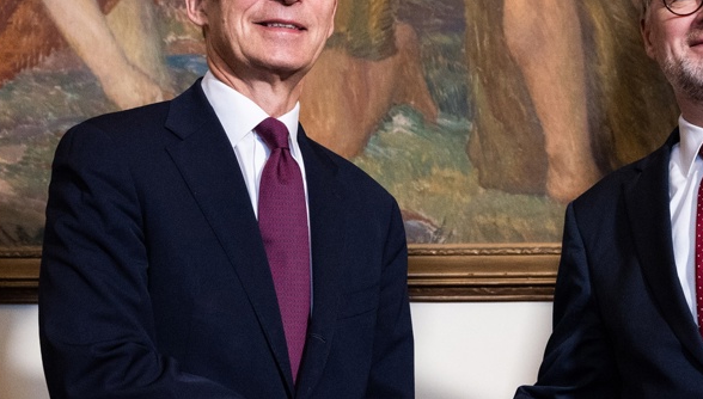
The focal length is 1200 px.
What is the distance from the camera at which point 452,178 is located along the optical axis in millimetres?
2834

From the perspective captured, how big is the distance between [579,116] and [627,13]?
0.28 metres

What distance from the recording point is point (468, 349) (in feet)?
9.13

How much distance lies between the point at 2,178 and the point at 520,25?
4.17 ft

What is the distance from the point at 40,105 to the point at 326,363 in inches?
53.7

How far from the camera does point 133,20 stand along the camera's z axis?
289 cm

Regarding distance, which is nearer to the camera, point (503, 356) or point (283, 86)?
point (283, 86)

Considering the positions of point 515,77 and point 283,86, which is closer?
point 283,86

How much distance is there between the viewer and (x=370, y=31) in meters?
2.89

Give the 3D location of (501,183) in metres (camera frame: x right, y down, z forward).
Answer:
(0.35, -0.04, 2.84)

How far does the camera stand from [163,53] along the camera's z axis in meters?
2.88

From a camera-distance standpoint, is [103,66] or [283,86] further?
[103,66]

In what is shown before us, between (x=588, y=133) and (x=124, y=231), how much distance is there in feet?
4.82

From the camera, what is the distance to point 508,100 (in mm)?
2877

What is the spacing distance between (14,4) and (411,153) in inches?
39.5

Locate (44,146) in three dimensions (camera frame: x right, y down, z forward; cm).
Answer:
(-72, -12, 282)

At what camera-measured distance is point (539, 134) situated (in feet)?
9.41

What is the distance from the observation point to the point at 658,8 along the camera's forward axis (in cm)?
208

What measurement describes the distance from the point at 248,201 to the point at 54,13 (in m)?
1.31

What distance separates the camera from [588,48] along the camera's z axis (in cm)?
291

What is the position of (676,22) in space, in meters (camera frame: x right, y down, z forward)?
(0.54, -0.29, 2.02)
